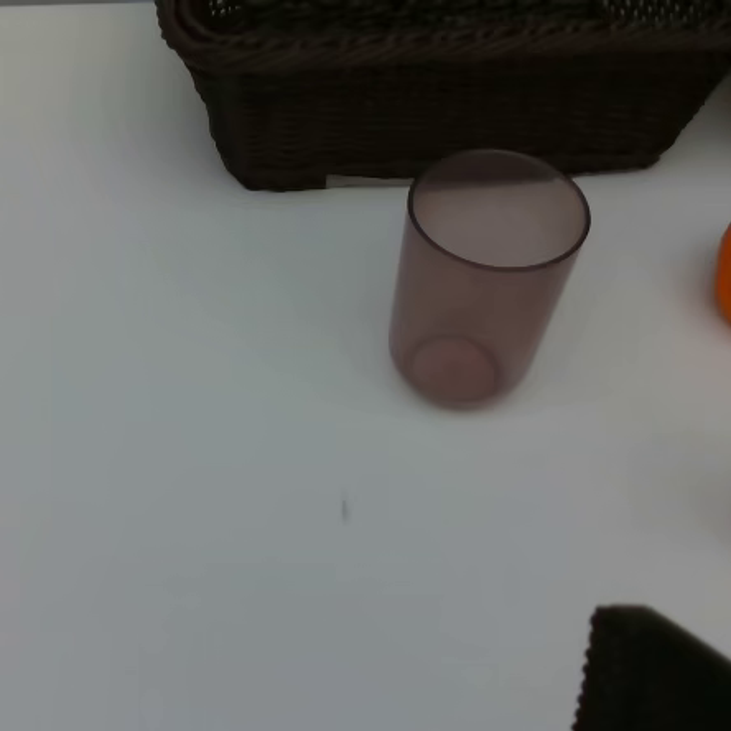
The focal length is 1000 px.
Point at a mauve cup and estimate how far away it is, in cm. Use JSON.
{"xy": [488, 279], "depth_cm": 37.5}
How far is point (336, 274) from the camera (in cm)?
50.8
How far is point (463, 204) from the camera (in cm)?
41.1
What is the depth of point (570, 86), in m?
0.476
